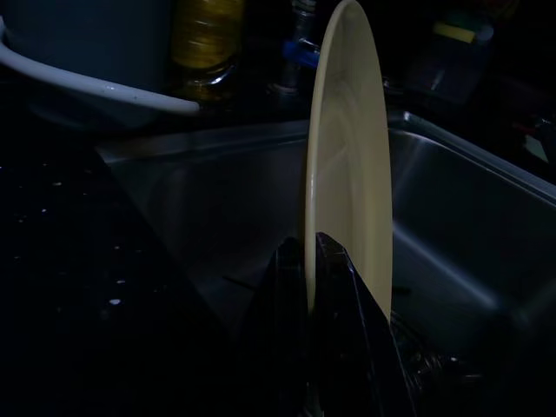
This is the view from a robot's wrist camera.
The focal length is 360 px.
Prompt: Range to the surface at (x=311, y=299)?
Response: 3.2in

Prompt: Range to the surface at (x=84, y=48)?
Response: 9.2in

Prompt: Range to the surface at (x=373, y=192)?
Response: 9.3in

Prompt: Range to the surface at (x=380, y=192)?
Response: 9.4in

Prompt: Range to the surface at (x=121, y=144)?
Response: 11.6in

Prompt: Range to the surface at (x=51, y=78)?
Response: 8.6in

